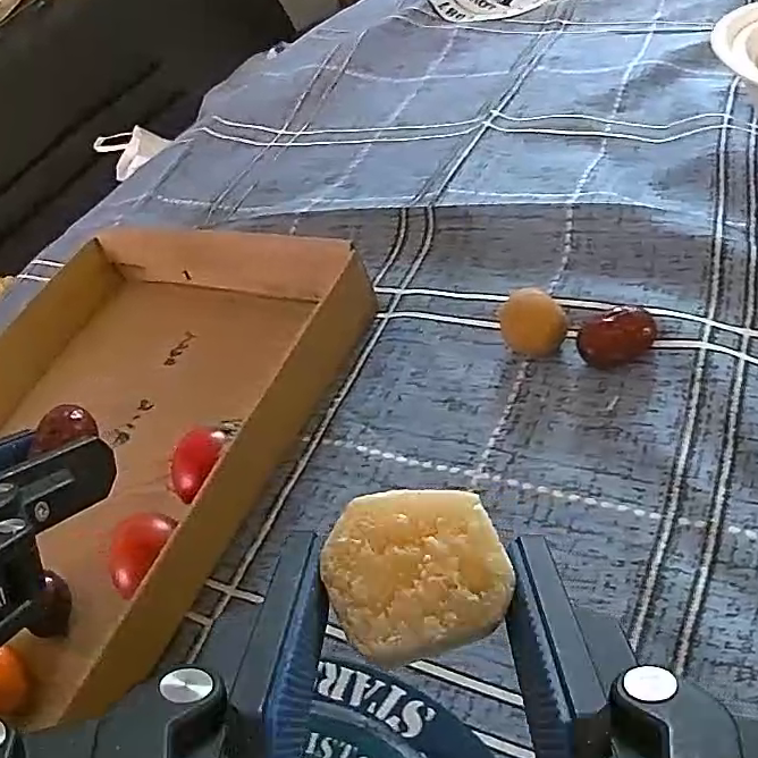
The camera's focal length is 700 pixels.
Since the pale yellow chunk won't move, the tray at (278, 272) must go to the right in the image to meet it.
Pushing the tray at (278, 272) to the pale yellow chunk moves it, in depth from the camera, closer
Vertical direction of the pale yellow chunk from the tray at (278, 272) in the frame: down
